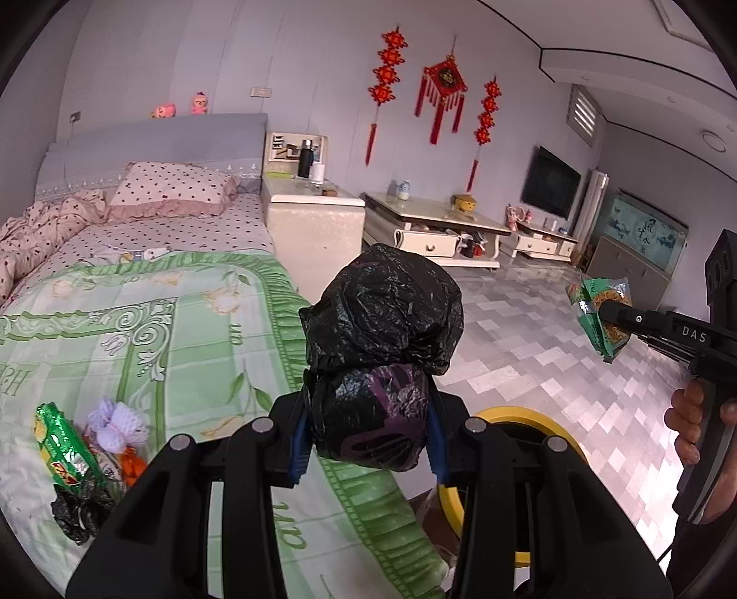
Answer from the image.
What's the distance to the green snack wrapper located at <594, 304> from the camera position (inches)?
7.0 in
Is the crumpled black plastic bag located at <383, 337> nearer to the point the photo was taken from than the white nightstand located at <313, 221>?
Yep
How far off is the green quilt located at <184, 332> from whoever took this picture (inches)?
18.4 in
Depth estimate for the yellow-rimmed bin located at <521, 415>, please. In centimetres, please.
40.3 cm
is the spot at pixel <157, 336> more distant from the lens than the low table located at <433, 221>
Nope
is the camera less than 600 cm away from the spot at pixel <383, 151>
Yep
